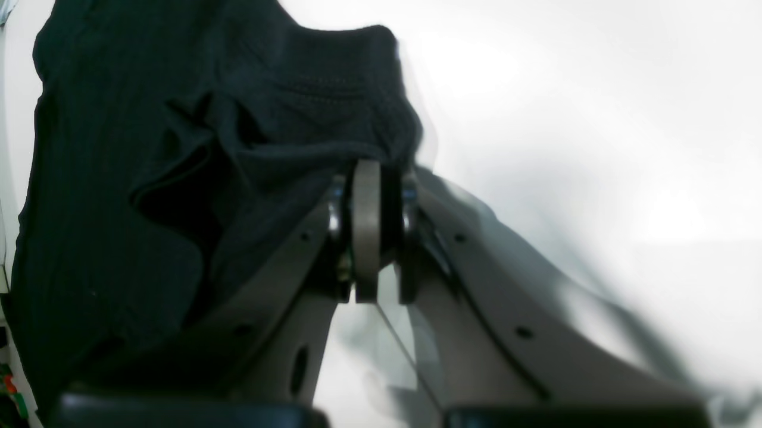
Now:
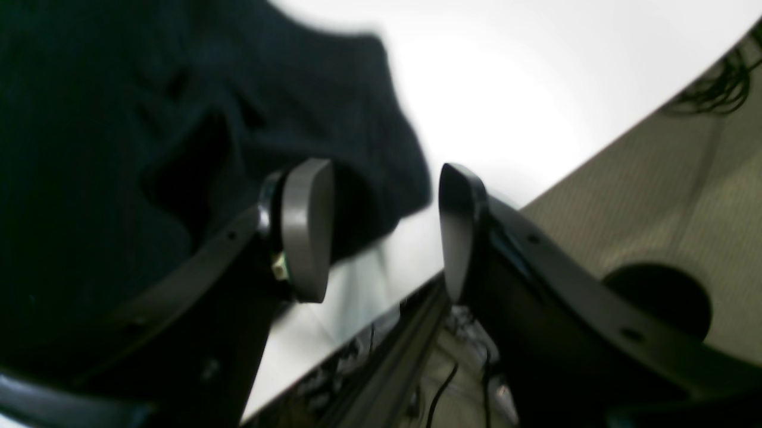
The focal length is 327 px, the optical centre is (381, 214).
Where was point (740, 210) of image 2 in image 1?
out of view
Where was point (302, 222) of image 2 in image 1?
moved
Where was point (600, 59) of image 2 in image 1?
out of view
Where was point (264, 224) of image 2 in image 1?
on the gripper
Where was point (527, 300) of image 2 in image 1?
on the gripper
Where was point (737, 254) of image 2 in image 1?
out of view
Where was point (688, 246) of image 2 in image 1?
out of view
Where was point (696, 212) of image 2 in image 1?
out of view
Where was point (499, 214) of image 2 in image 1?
on the gripper
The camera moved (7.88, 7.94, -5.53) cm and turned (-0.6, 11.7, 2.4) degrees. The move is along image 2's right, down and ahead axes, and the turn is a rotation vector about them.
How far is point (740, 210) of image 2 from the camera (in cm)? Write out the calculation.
Match in image 1: out of view, so can't triangulate
Depth ≈ 64.1 cm
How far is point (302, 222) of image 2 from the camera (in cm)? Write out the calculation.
Match in image 1: it moved, so can't triangulate
Depth ≈ 8.6 cm
